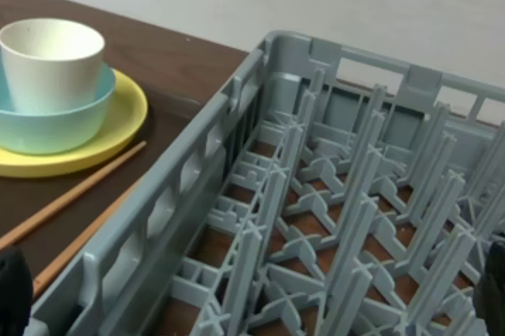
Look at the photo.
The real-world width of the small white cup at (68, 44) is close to seven centimetres.
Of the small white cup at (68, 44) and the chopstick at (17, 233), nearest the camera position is the chopstick.
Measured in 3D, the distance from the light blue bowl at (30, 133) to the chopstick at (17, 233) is eight centimetres.
